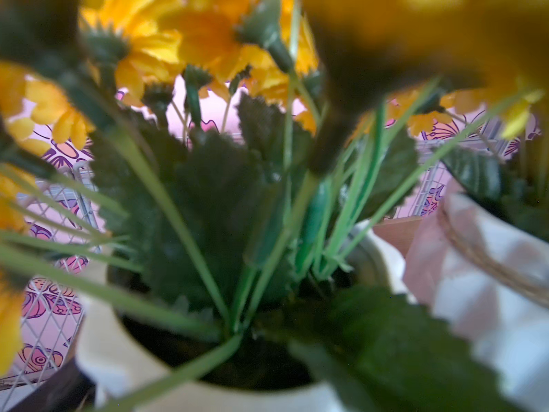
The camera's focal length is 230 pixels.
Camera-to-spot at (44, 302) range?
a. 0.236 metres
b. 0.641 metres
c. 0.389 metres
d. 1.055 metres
c. 0.389 metres
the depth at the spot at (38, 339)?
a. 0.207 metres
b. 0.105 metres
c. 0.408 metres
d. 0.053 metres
c. 0.408 metres
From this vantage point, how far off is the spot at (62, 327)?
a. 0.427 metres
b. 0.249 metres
a. 0.427 metres
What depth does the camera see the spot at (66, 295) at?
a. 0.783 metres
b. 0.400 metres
b. 0.400 metres
